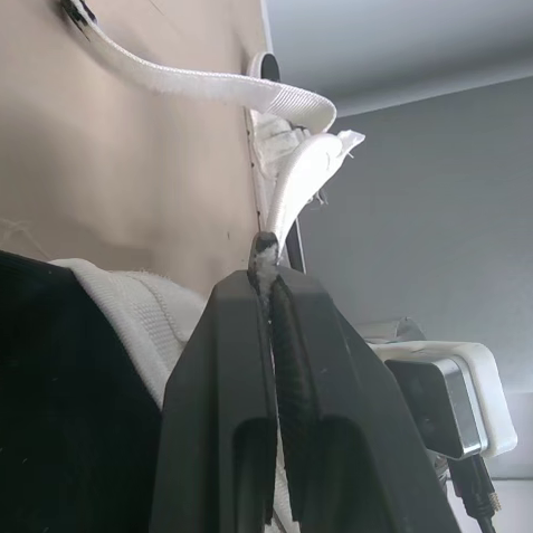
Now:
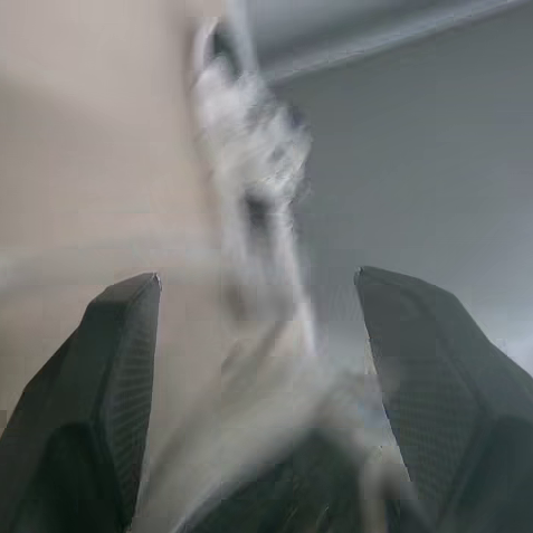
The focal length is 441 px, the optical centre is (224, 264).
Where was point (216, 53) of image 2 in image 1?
[264, 77]
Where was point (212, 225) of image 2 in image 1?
[251, 209]
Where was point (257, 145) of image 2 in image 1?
[293, 149]
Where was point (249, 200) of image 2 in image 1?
hidden
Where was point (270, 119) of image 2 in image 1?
[305, 131]
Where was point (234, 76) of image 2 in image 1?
hidden
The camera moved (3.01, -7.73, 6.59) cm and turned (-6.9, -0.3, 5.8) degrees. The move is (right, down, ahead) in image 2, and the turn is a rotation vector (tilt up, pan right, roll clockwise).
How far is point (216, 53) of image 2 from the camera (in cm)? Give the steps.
Match in image 1: (264, 77)
Lens distortion: small
Without the rotation = (264, 77) rotated by (6.9, 0.3, -5.8) degrees = (246, 7)
Disparity in y = 7 - 53 = -46 px
Pixels from centre = 7 - 264 = -257 px
Depth = (focal length * move down - pixels from centre * move ahead) / disparity = (441 * (-7.73) - (-257) * 6.59) / (-46) = (-3408.93 - (-1693.63)) / (-46) = -1715.3 / (-46) = 37.3 cm
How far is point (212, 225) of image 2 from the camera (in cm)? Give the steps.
Match in image 1: (251, 209)
Lens distortion: small
Without the rotation = (251, 209) rotated by (6.9, 0.3, -5.8) degrees = (245, 151)
Disparity in y = 151 - 225 = -74 px
Pixels from centre = 151 - 264 = -113 px
Depth = (focal length * move down - pixels from centre * move ahead) / disparity = (441 * (-7.73) - (-113) * 6.59) / (-74) = (-3408.93 - (-744.67)) / (-74) = -2664.26 / (-74) = 36.0 cm
